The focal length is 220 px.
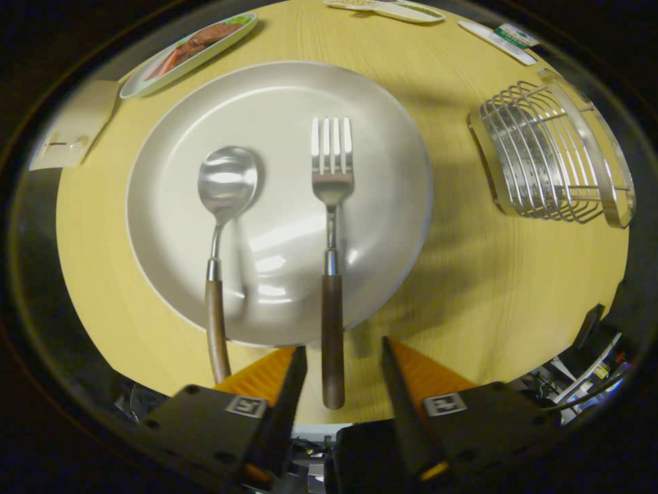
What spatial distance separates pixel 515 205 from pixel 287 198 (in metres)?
0.152

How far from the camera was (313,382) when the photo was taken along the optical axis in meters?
0.168

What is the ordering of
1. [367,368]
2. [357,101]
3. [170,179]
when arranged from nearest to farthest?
[357,101], [170,179], [367,368]

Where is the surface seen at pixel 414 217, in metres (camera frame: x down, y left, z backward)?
(-0.019, -0.047, -0.117)

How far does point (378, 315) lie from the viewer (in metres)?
0.152

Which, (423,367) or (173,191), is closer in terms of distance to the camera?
(423,367)

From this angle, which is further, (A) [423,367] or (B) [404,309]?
(B) [404,309]

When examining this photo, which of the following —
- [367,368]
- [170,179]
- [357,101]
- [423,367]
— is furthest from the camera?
[367,368]

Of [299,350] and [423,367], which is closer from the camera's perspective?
[423,367]

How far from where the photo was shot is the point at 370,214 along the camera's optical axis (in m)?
0.135

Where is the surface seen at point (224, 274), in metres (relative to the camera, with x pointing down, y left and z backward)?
(0.022, 0.076, -0.149)

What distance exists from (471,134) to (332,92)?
4.35 inches

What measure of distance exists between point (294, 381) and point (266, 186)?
0.133 metres

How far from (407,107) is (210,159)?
0.148 m

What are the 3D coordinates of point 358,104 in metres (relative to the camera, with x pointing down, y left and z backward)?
(-0.106, -0.016, -0.116)

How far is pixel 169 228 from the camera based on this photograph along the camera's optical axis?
142 mm

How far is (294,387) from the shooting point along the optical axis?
0.301 feet

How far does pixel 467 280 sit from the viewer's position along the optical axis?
5.67 inches

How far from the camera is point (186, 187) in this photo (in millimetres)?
138

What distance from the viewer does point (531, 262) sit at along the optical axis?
0.138 meters

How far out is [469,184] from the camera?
0.135 metres

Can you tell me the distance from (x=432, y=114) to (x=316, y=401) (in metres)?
0.312

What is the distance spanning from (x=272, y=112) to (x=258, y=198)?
7.2 centimetres
